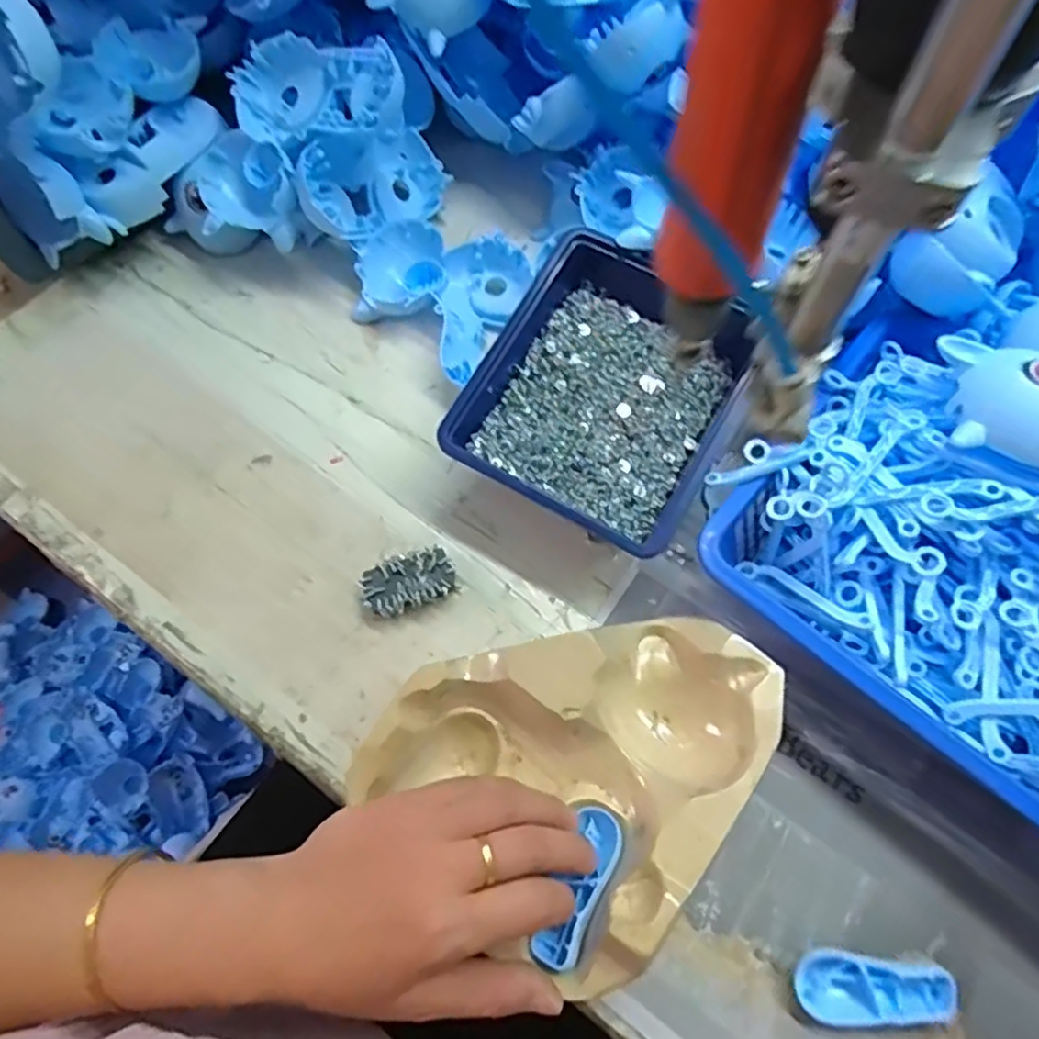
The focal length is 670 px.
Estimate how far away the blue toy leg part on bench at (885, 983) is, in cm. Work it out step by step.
Opposite edges: (792, 989), (958, 989)
Actual size ≈ 7.5 cm
Size in pixels = 958 - 792 = 166 px
Depth = focal length · actual size / size in pixels = 670 · 7.5 / 166 = 30.3 cm
